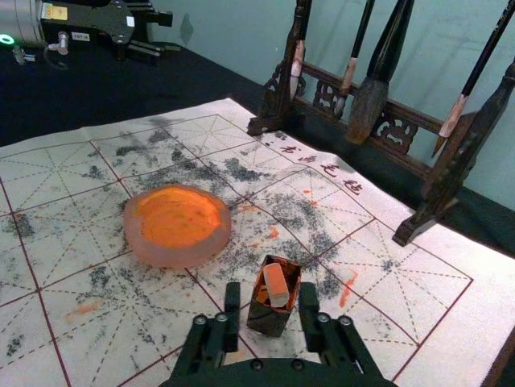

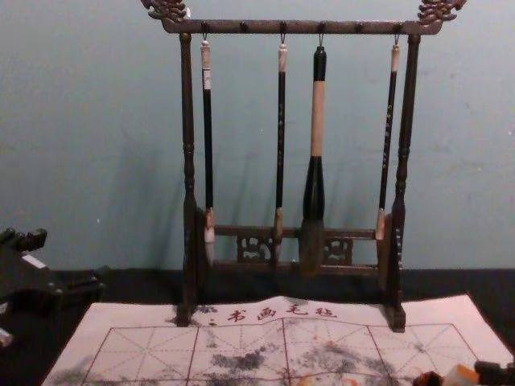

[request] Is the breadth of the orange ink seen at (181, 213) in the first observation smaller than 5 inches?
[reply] yes
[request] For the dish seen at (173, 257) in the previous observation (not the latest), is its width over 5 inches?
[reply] no
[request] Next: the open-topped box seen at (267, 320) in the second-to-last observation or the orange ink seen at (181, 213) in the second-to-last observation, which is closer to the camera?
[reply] the open-topped box
